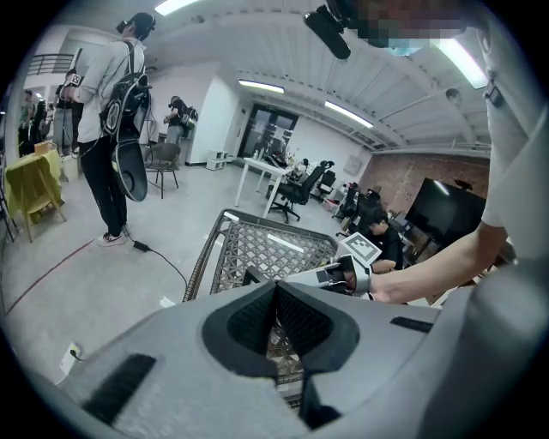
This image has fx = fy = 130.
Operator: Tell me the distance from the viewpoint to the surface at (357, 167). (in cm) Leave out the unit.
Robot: 407.3
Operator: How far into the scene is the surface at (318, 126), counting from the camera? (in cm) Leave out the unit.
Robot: 390.8
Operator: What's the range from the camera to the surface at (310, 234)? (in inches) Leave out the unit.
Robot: 26.4
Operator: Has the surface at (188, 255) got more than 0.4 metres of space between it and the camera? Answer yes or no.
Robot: Yes
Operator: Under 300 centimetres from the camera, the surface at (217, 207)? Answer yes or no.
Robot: Yes
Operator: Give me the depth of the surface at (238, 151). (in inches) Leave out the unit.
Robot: 191.2
